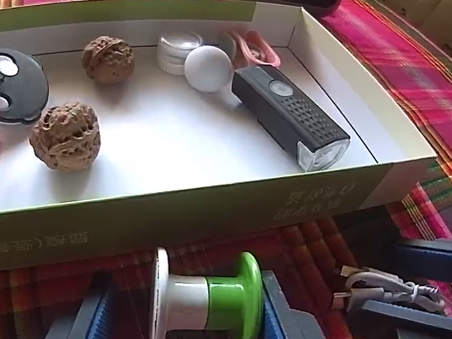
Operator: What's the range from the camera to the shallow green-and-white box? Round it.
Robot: approx. 17 cm
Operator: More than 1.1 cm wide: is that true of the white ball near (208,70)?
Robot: yep
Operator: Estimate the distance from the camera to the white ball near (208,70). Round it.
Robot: approx. 19 cm
